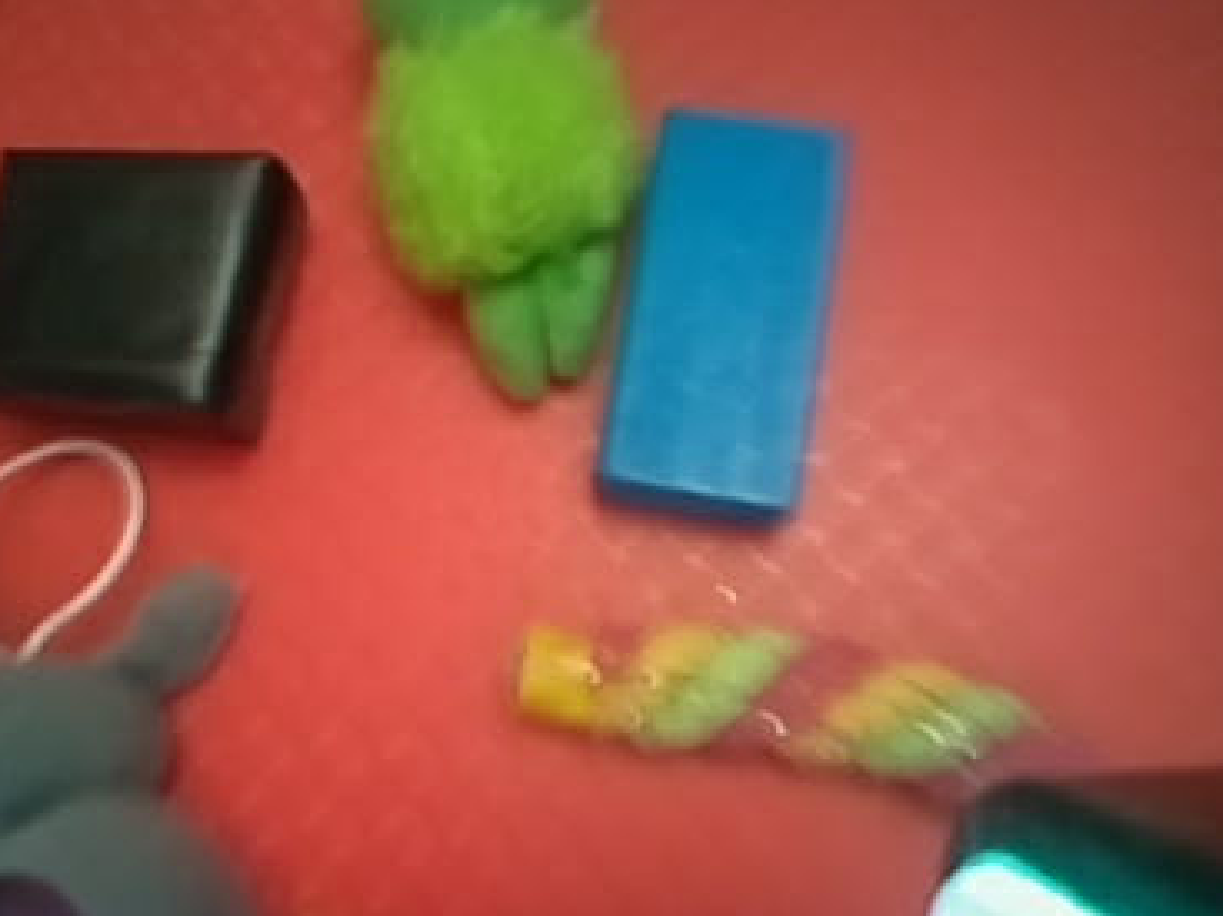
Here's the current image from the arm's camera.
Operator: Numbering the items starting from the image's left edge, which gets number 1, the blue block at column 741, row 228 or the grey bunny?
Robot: The grey bunny.
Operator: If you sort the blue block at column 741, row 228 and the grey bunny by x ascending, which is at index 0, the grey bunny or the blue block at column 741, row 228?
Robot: The grey bunny.
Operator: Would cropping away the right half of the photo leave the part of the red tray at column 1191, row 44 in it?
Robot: No.
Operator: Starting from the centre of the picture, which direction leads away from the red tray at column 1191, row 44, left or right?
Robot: Left.
